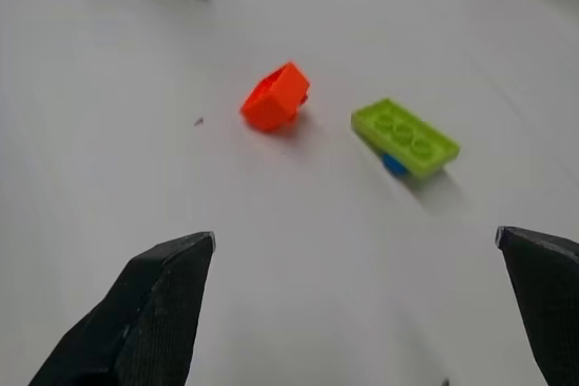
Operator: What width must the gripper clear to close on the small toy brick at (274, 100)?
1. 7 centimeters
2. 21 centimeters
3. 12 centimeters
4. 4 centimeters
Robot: 4
